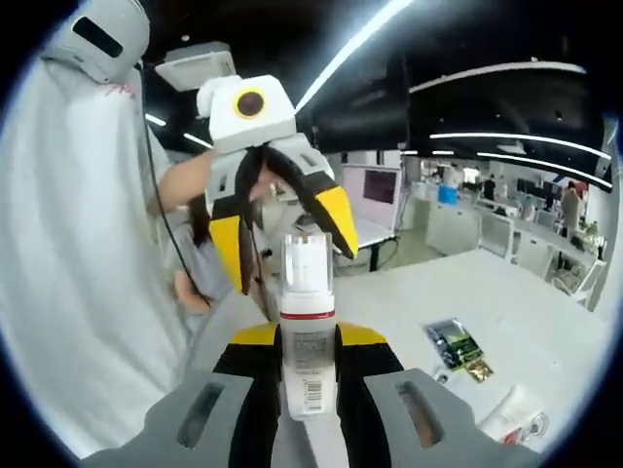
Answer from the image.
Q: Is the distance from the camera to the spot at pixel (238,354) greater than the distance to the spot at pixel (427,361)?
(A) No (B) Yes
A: A
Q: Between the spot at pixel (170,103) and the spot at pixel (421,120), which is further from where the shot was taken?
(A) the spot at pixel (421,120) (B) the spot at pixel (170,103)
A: A
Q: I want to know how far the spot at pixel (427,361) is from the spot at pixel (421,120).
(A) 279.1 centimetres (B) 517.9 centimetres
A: B
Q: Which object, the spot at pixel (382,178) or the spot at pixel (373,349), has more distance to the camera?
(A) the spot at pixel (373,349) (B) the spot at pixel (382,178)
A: B
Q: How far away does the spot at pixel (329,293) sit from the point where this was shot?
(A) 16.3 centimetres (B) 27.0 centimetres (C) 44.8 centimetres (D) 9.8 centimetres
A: D
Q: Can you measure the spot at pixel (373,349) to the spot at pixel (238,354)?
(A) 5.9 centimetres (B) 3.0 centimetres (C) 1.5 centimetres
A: A
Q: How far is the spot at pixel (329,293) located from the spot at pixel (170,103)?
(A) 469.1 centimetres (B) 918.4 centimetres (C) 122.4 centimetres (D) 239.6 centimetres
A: A
